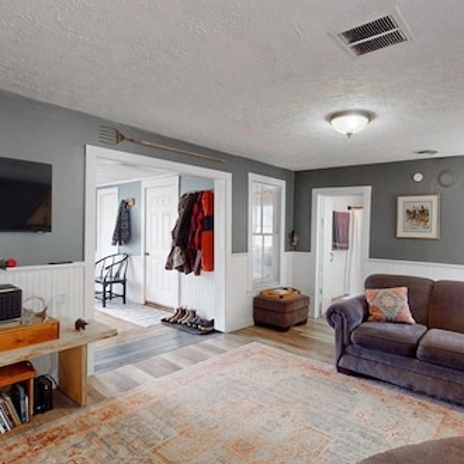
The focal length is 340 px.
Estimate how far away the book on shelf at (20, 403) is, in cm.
231.2
